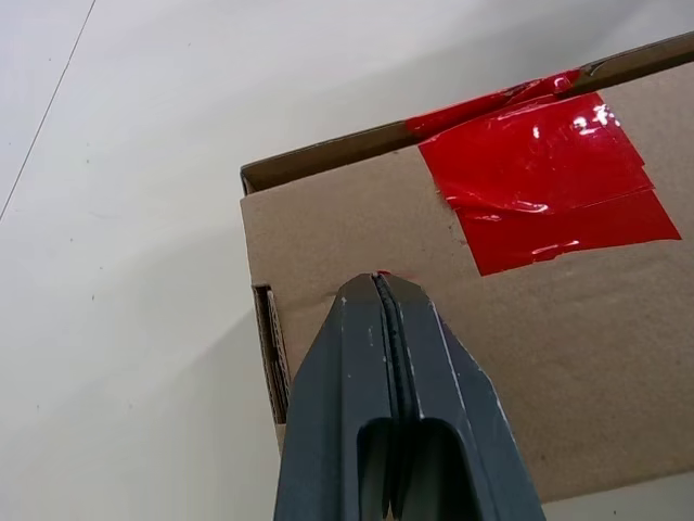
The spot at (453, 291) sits 99 millimetres from the camera.
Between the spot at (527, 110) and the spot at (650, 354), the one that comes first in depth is the spot at (650, 354).
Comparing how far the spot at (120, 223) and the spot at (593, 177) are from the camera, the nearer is the spot at (593, 177).
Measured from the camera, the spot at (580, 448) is 82 millimetres away.
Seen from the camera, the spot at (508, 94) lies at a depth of 114 millimetres.
